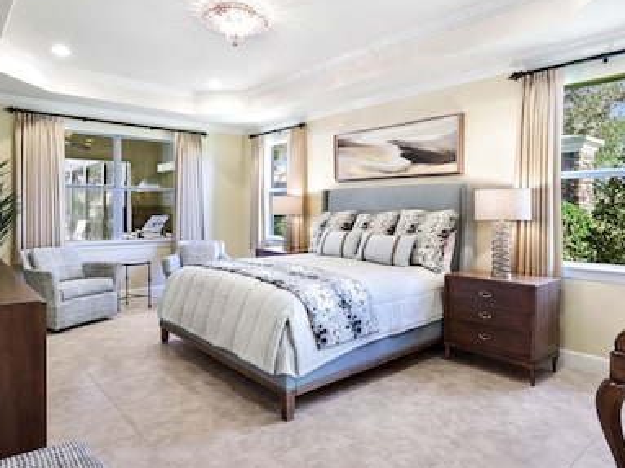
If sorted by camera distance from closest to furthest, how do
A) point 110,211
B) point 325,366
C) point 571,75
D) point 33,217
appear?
point 325,366
point 571,75
point 33,217
point 110,211

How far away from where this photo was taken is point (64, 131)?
5.29 metres

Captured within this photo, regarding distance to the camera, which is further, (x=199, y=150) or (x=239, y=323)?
(x=199, y=150)

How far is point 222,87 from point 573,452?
5072 mm

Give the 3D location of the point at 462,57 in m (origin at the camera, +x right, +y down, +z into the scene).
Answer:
(1.25, -1.47, 3.56)

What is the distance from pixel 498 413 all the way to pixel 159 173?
5.34m

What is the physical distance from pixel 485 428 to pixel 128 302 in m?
4.58

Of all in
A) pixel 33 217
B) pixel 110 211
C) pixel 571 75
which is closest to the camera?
pixel 571 75

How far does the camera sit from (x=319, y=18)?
3.46 meters

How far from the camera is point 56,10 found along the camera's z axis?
3.31 m

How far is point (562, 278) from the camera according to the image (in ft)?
11.3

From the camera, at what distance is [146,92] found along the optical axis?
17.8 ft

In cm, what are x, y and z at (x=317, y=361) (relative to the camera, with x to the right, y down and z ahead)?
(3, 79, 273)

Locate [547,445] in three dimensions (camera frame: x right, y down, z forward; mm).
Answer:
(1244, 1119, 2322)

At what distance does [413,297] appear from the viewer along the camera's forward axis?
337 centimetres

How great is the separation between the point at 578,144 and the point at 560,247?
84cm

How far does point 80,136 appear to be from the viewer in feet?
18.4

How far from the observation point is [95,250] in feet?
18.5

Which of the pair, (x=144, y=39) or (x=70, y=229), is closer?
(x=144, y=39)

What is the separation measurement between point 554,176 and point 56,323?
471 centimetres

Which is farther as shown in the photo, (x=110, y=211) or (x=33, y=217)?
(x=110, y=211)

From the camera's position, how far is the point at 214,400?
9.38ft

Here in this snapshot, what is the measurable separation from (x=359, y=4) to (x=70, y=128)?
4.02m
